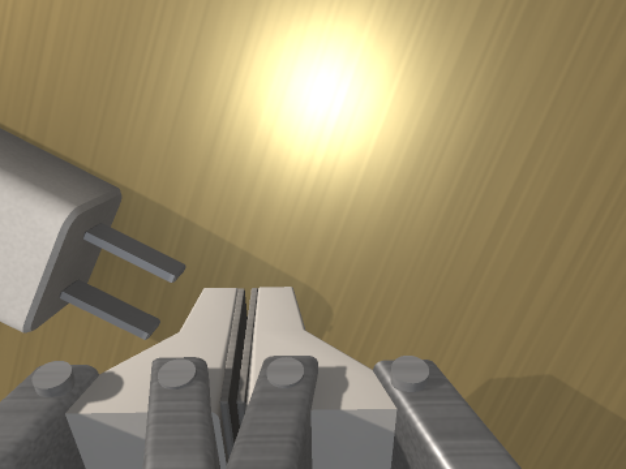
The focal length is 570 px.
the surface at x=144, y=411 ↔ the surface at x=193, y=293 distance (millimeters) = 50
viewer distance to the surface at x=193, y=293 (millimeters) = 116
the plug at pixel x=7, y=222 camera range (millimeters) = 90
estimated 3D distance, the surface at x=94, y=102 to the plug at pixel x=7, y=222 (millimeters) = 29
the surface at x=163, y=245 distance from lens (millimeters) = 114
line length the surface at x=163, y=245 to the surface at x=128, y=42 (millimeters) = 39
